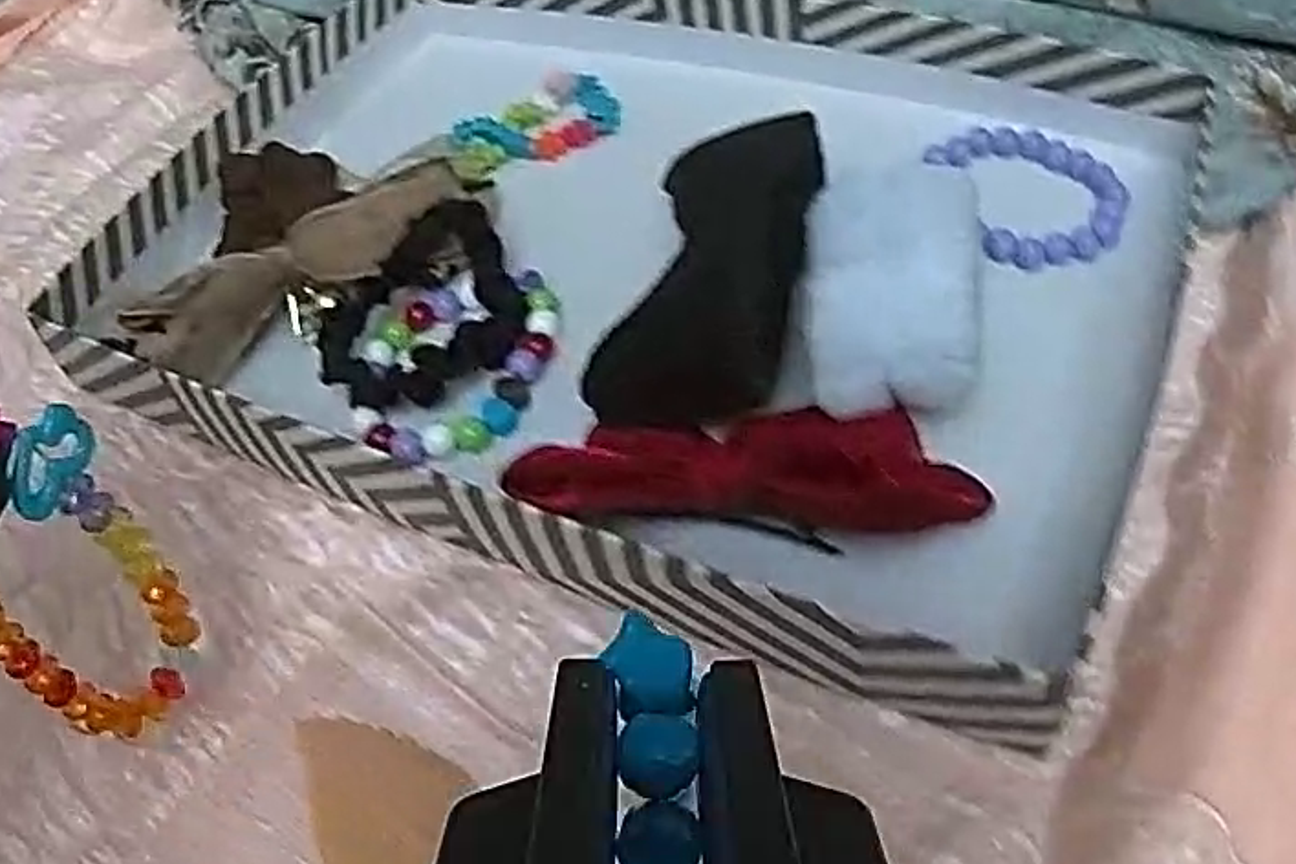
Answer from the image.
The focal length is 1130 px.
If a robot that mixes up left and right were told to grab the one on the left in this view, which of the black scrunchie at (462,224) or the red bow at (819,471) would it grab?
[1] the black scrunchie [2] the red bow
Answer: 2
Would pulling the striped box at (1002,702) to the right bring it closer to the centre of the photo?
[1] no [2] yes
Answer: 1
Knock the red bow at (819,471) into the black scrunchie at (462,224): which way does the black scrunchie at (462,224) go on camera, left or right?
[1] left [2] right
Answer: 1
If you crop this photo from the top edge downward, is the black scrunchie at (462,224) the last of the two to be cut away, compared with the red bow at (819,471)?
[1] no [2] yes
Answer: 1
